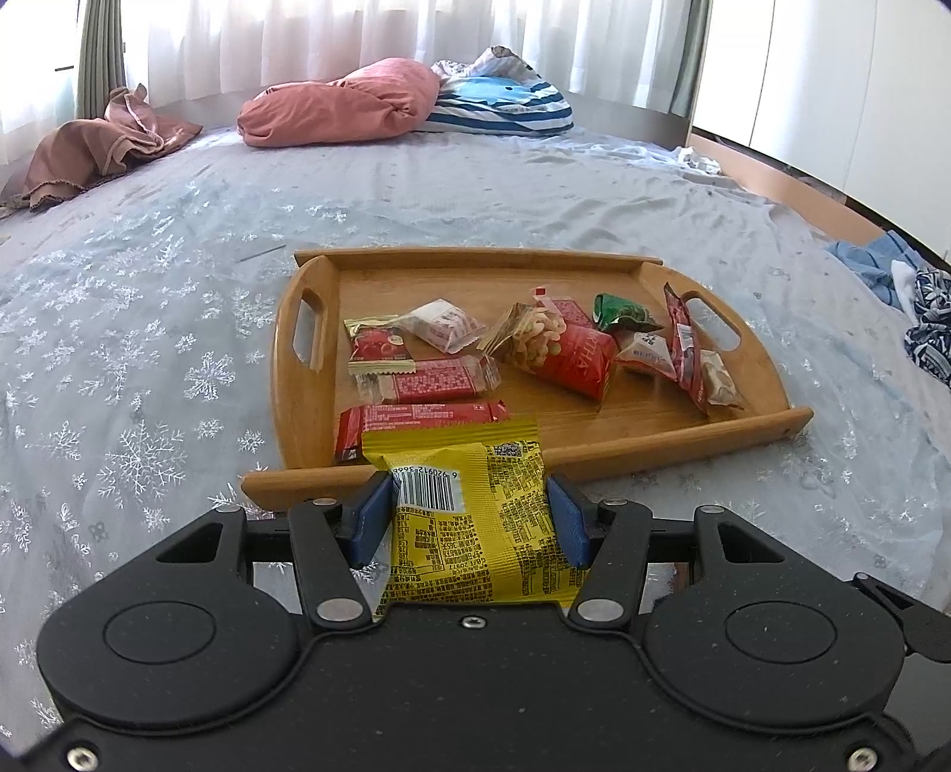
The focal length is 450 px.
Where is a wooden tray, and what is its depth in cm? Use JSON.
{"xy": [387, 282], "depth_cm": 35.9}
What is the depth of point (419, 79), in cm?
100.4
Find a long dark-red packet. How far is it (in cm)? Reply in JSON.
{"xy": [685, 350], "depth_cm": 29.1}
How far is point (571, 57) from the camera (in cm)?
131.0
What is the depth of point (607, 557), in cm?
7.6
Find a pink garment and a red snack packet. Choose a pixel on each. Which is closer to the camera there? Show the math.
Pink garment: at (384, 100), depth ≈ 86.8 cm
Red snack packet: at (453, 376), depth ≈ 26.3 cm
Compare the depths: 26.3 < 86.8
Answer: red snack packet
